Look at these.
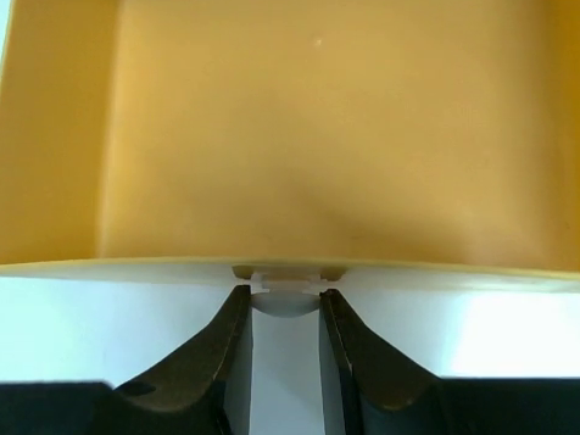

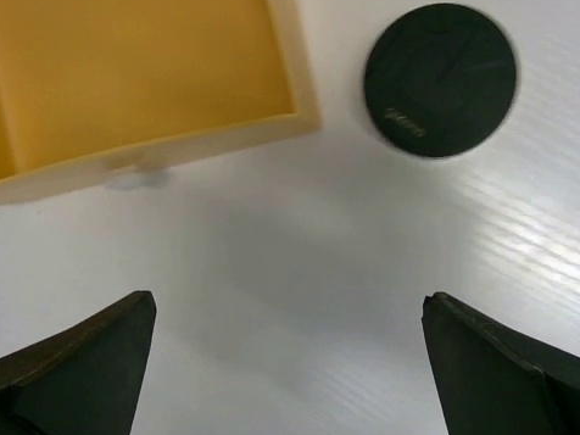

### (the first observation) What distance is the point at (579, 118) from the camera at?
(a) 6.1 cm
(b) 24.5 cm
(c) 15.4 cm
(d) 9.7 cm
(c)

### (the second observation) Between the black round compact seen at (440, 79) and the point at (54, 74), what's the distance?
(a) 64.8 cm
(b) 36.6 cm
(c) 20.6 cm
(c)

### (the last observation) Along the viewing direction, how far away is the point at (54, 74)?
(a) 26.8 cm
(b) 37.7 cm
(a)

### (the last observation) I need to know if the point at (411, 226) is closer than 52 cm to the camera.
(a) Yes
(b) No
(a)

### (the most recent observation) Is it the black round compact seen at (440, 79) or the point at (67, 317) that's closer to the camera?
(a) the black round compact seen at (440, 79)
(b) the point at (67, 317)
(a)

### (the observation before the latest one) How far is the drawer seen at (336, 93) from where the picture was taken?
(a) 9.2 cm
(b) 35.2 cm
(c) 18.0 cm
(c)

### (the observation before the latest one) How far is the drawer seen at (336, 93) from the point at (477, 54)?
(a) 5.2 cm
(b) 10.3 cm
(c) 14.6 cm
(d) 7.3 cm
(a)

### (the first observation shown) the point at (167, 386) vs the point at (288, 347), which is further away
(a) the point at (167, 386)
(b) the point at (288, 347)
(b)

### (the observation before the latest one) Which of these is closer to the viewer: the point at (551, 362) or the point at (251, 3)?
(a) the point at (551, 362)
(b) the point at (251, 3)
(a)

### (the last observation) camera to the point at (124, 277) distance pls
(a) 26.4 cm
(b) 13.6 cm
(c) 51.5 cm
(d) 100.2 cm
(a)

